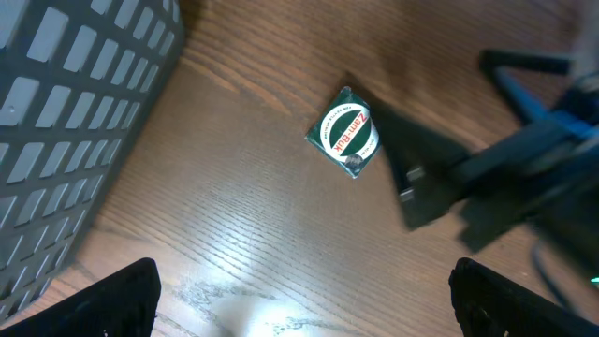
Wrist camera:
Prompt: pos of the green packet relative to cam, x right, y down, z forward, in cm
Response: (4.0, -3.2, 28.9)

